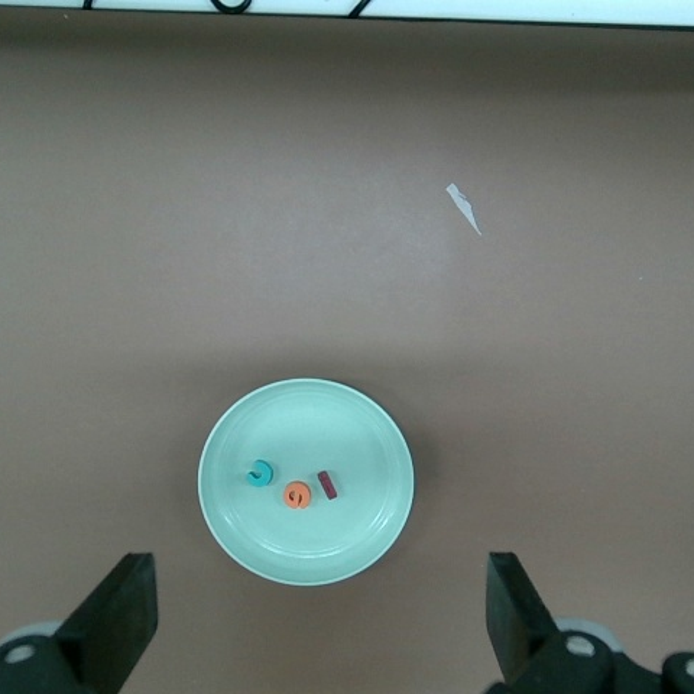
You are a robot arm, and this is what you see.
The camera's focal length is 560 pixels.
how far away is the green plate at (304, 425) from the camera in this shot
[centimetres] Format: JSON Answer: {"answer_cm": 52.6}
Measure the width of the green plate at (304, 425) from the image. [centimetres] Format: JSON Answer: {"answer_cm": 19.6}
